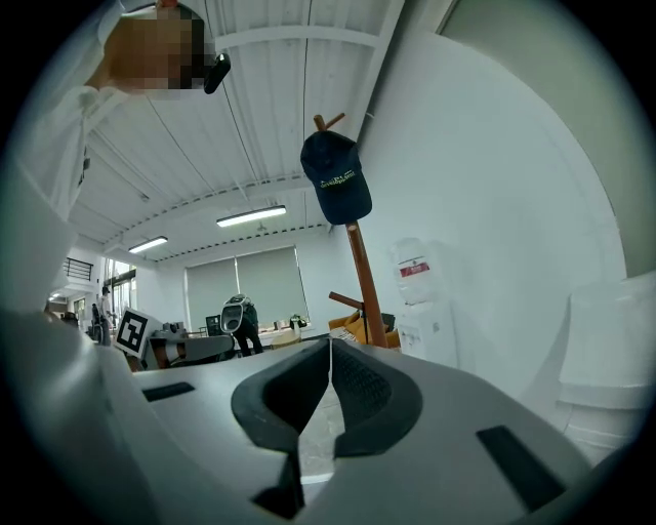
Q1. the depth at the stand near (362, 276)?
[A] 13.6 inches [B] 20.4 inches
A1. [A]

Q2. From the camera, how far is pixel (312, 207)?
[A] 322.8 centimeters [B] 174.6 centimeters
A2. [A]

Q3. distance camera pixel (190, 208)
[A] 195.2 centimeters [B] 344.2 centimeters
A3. [A]

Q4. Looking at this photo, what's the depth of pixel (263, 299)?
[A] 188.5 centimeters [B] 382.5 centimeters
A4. [B]

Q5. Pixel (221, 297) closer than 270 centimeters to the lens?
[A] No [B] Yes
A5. [A]

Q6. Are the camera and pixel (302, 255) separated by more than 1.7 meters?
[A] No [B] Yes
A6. [B]

